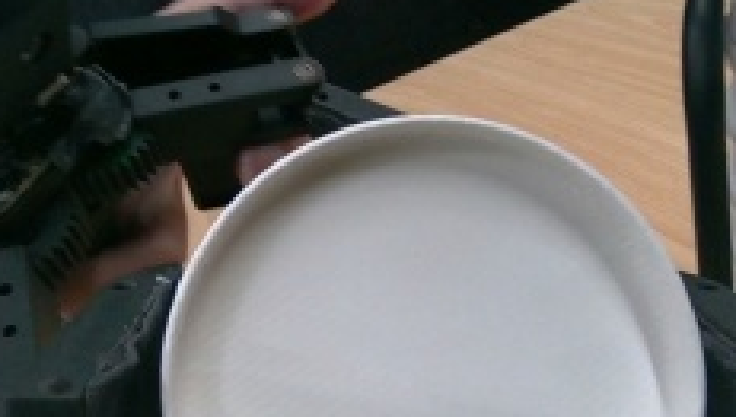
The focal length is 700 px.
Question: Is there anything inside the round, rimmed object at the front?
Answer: No, the part of it in view looks empty.

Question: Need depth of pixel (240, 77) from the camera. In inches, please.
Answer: 6.7 inches

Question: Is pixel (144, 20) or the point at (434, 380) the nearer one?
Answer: the point at (434, 380)

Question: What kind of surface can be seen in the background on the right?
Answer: It is a light brown surface with a wood grain, like a tabletop.

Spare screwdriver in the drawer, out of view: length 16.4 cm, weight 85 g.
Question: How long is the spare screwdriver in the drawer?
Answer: The spare screwdriver is 16.4 cm long.

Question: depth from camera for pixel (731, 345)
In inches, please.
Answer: 3.0 inches

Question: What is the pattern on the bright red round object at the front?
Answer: It's plain white, not red.

